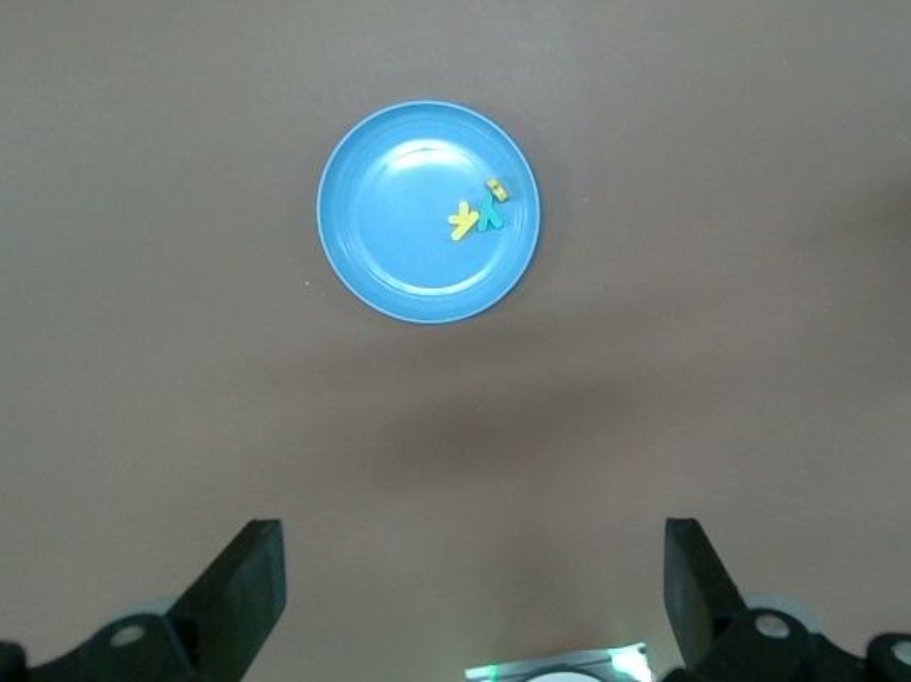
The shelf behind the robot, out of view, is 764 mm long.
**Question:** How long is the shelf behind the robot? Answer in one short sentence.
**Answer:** The shelf is 764 mm long.

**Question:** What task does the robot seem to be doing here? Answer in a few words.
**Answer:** Possibly picking up or placing small items

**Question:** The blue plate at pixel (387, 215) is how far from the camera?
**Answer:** 59.4 cm

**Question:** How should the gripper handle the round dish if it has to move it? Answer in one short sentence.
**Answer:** Grip it gently by the rim and keep it level so nothing slides off.

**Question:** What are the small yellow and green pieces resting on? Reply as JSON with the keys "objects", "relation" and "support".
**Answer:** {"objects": "small yellow and green pieces", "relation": "on", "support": "blue plate"}

